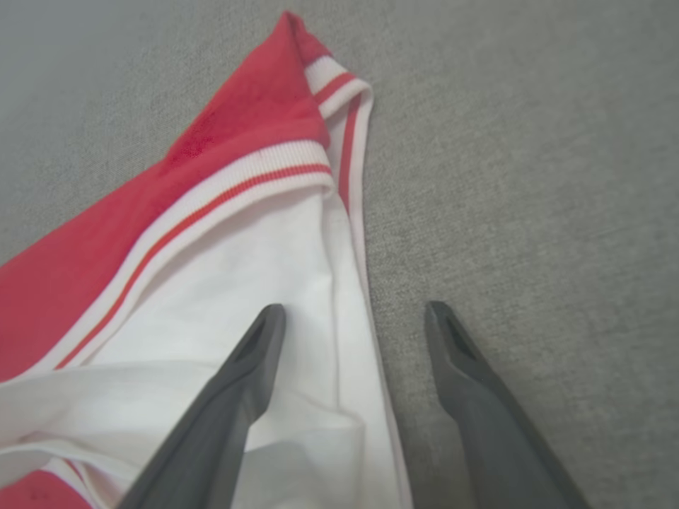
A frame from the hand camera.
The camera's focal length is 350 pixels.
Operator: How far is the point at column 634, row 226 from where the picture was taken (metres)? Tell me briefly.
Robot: Maybe 0.078 m.
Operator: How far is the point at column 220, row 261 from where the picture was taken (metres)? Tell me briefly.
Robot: Maybe 0.115 m.
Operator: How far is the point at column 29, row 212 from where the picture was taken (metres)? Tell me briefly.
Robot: Maybe 0.209 m.
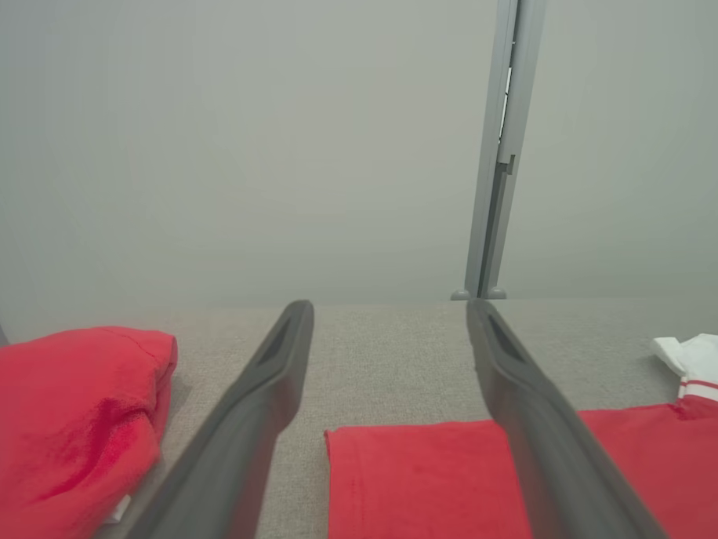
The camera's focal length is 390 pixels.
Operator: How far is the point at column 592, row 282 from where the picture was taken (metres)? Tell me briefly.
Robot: Maybe 0.750 m.
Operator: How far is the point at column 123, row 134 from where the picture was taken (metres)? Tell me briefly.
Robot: Maybe 0.620 m.
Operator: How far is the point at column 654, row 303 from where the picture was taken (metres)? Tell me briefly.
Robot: Maybe 0.439 m.
